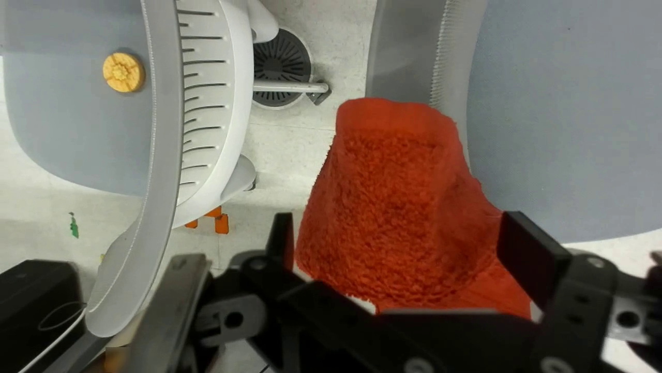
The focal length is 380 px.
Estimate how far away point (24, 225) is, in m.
1.345
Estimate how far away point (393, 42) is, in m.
0.203
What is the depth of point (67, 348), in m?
1.235
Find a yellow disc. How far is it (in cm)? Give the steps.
Location: (122, 68)
Opposite edges: (103, 72), (144, 72)
Apparent size = 144 - 103 = 41 px
Real size: about 7.5 cm
Distance from the camera = focal length * real size / apparent size = 380 * 7.5 / 41 = 69.5 cm
